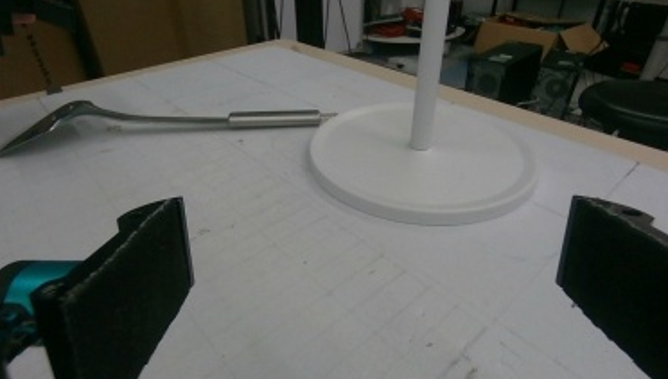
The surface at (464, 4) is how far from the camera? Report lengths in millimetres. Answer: About 3432 millimetres from the camera.
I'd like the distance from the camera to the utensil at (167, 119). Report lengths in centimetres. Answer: The camera is 43.1 centimetres from the utensil at (167, 119).
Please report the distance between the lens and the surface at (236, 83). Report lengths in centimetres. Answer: The camera is 55.4 centimetres from the surface at (236, 83).
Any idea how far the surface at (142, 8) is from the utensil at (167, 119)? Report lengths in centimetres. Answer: 153.5 centimetres
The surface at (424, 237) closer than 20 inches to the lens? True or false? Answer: true
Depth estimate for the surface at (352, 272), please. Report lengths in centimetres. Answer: Close to 25.1 centimetres.
